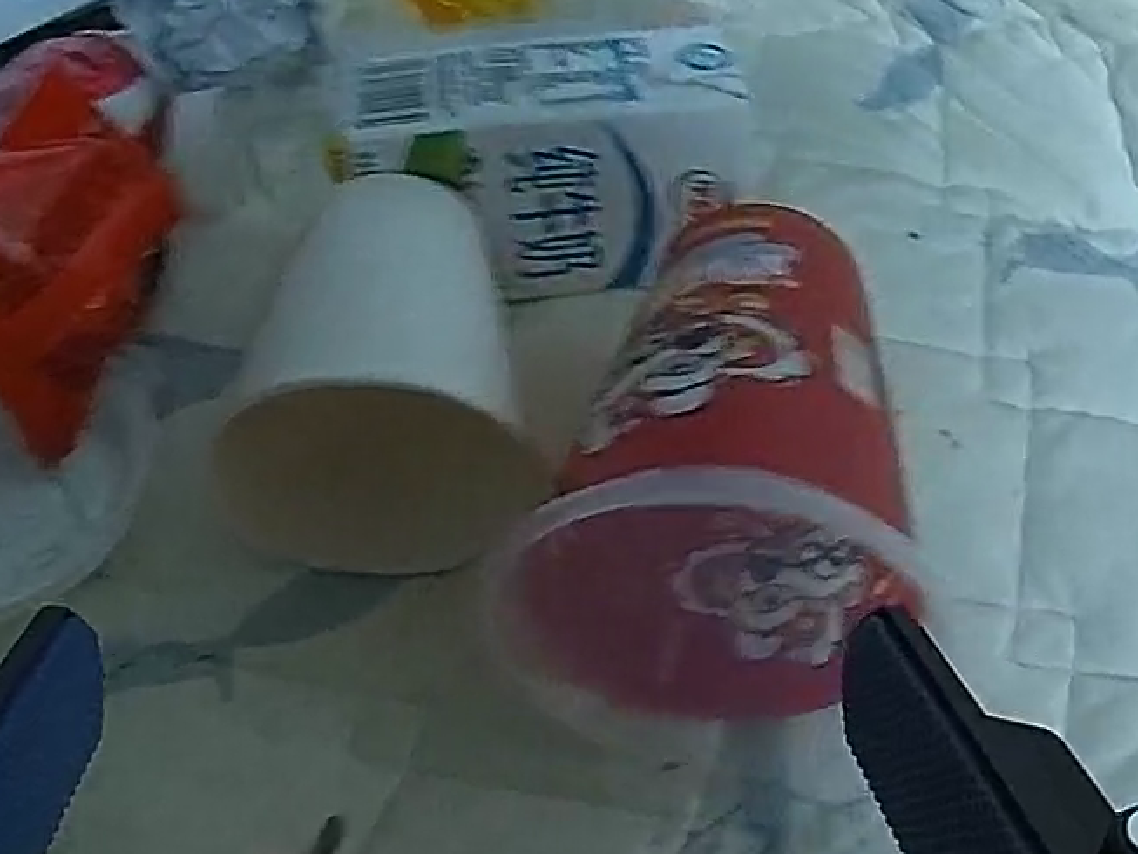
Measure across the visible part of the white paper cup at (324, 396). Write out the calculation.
True span ≈ 6.6 cm
Opposite edges: (223, 425), (506, 345)
Span in the image = √((506 - 223)² + (425 - 345)²) = 294 px
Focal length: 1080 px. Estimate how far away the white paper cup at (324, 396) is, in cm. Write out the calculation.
Distance from the camera = focal length · true span / span in the image = 1080 · 6.6 / 294 = 24.2 cm
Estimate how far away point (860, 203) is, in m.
0.331
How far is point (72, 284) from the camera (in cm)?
27.6
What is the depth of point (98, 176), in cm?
28.9
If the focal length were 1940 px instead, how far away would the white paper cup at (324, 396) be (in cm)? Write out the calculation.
Distance from the camera = focal length · true span / span in the image = 1940 · 6.6 / 294 = 43.6 cm
